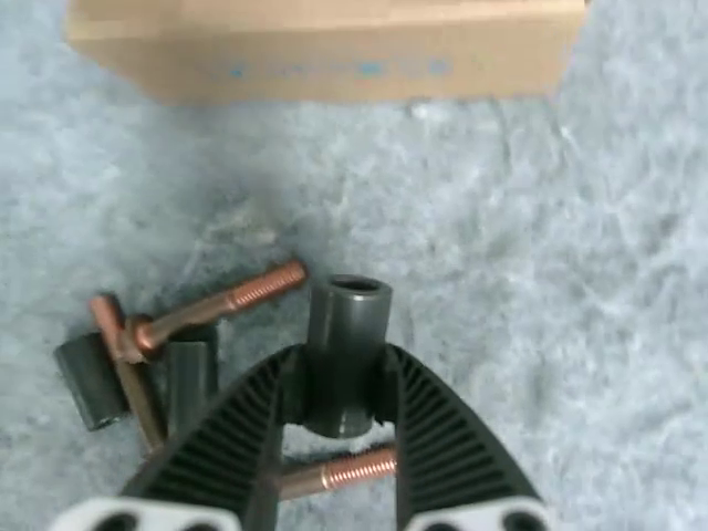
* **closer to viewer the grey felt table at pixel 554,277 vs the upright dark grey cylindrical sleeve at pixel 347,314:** the upright dark grey cylindrical sleeve
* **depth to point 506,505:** 7.5 cm
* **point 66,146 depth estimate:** 21.0 cm
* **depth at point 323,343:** 12.0 cm
